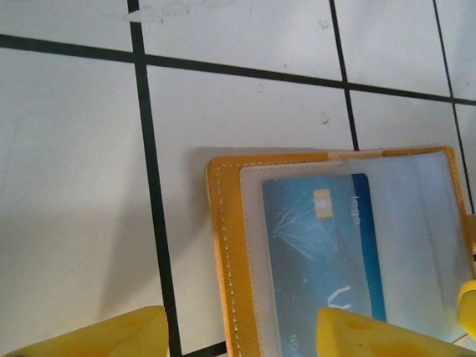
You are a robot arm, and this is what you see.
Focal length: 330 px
Relative to the camera, the blue credit card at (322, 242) sits at a depth of 5 inches.
